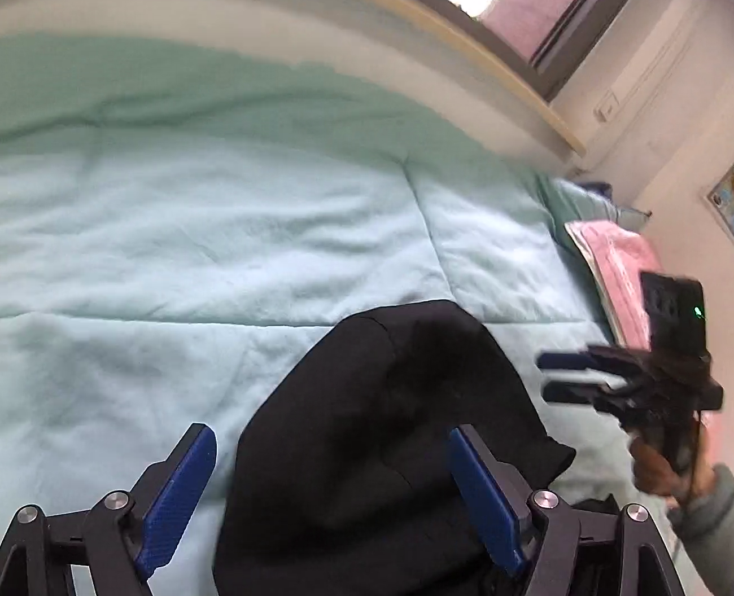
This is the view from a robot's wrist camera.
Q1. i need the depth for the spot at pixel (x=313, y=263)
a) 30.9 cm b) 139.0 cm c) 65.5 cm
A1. a)

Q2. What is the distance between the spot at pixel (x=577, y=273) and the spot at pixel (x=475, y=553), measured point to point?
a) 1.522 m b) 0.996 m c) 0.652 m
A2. c)

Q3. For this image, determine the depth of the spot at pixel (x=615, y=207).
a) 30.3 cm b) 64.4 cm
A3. b)

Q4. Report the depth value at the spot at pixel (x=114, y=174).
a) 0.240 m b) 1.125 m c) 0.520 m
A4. a)

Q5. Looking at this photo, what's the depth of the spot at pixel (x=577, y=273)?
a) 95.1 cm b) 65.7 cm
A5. b)

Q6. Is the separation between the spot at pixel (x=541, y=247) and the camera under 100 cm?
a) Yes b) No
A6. a)

